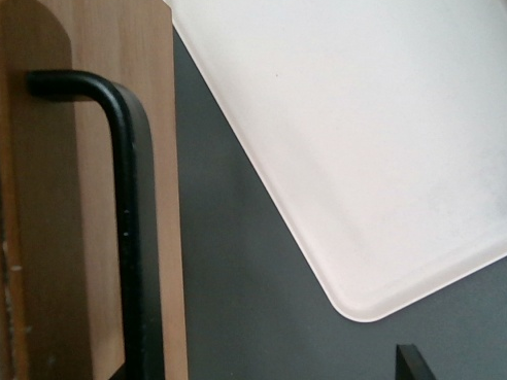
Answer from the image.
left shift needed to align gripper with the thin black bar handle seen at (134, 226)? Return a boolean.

True

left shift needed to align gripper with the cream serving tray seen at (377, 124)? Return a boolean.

False

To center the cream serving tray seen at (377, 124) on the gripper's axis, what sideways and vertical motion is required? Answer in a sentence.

To center the cream serving tray seen at (377, 124) on the tool axis, the gripper moves 79 mm right and 109 mm up.

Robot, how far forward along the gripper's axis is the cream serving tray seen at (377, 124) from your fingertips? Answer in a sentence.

The approach-axis offset between the TCP and the cream serving tray seen at (377, 124) is 221 mm.

